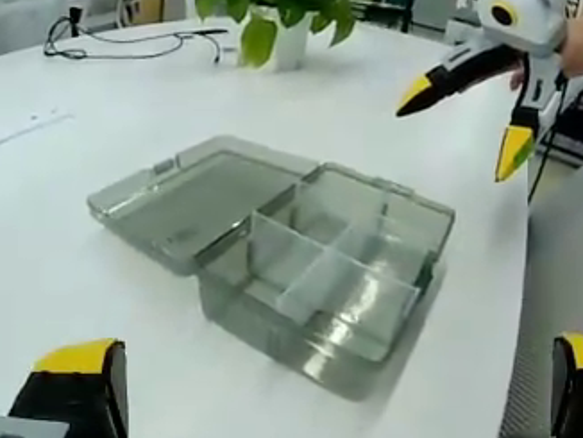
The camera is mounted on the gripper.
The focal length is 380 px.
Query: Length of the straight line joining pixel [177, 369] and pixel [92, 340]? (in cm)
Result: 5.7 centimeters.
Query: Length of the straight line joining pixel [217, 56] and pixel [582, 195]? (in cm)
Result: 72.0 centimeters.
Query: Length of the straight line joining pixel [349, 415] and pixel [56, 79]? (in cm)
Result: 69.9 centimeters.
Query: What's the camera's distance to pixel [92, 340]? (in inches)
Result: 7.7 inches.
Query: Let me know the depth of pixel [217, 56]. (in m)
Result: 0.746 meters.
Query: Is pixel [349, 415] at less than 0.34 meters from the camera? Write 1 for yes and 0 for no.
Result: 1
